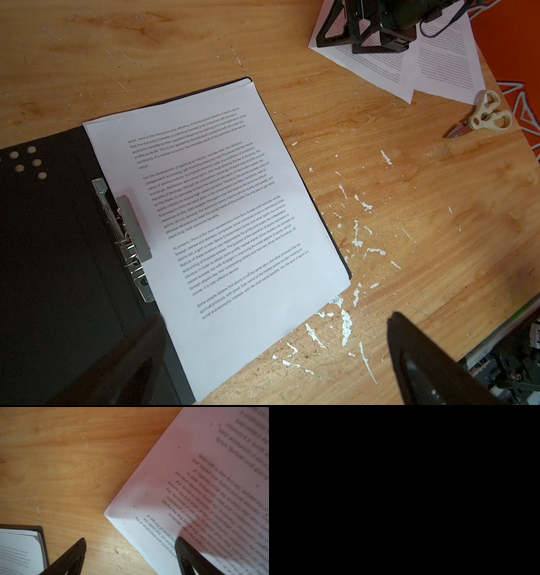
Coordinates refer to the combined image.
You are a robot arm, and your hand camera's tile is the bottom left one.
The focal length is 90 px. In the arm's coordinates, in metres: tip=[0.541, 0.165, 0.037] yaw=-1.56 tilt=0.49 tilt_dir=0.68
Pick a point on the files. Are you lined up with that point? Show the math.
Files: pixel (204, 472)
Spot straight below the gripper: (135, 533)
Offset right in the picture ≈ 0.064 m
Offset up in the picture ≈ 0.064 m
Picture right, in the arm's axes = (cos(yaw), sin(yaw)) = (cos(-1.56), sin(-1.56)) = (0.011, -1.000)
Picture up, in the arm's axes = (-sin(yaw), cos(yaw)) = (1.000, 0.011)
Move = offset right * picture right + offset up * picture up = 0.064 * (0.011, -1.000) + 0.064 * (1.000, 0.011) = (0.065, -0.063) m
Target = tip + move = (0.541, 0.165) + (0.065, -0.063) = (0.606, 0.102) m
Length of the move = sqrt(0.065^2 + (-0.063)^2) = 0.091 m
Lined up (within 0.02 m)? 0.091 >= 0.02, so no
